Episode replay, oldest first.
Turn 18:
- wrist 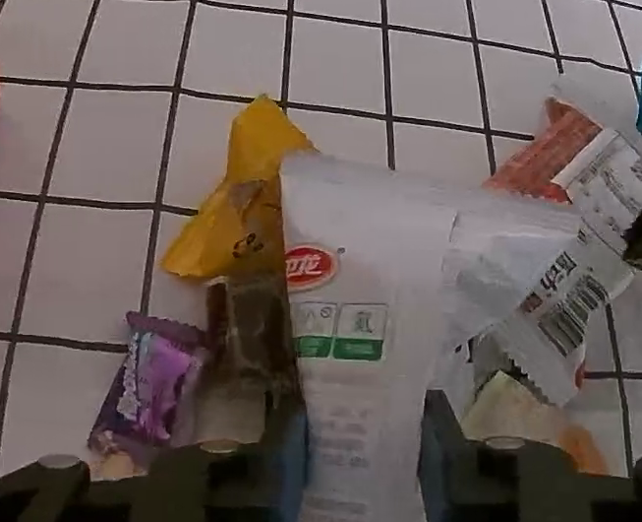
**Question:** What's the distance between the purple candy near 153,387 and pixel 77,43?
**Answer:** 5.1 in

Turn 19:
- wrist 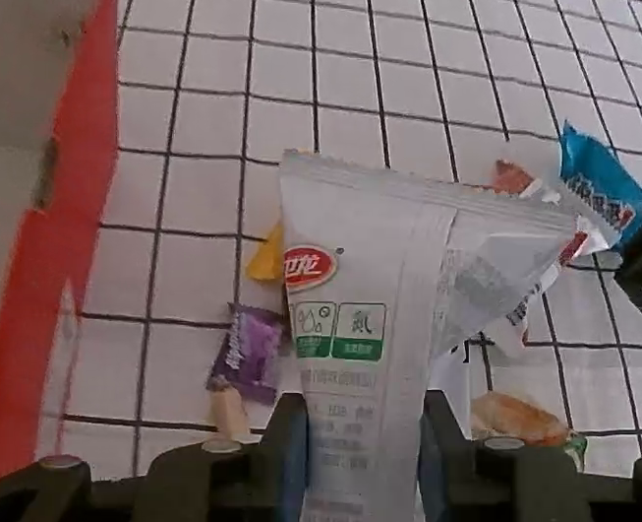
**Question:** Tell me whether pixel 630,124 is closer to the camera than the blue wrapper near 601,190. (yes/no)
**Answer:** No

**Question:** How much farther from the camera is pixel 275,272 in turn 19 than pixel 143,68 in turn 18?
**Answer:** 3.0 in

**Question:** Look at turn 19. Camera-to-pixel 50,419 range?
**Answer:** 9.4 in

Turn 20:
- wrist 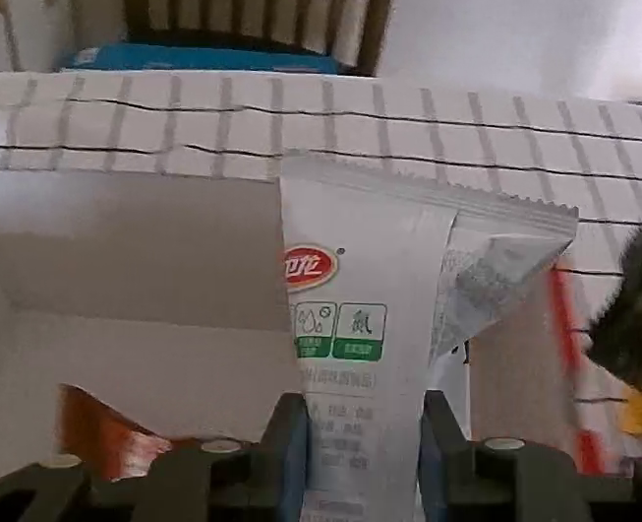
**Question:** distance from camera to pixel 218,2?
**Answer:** 42.6 in

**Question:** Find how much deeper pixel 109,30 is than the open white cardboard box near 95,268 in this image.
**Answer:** 30.7 in

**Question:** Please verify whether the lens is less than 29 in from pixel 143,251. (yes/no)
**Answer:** Yes

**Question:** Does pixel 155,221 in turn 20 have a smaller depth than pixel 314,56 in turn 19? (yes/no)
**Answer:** Yes

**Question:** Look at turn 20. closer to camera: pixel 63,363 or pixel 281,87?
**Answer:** Pixel 63,363

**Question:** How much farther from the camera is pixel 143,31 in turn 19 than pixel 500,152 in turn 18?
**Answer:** 5.4 in

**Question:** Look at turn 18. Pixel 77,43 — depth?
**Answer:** 9.6 in

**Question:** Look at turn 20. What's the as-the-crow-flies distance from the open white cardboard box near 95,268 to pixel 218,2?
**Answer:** 32.8 in

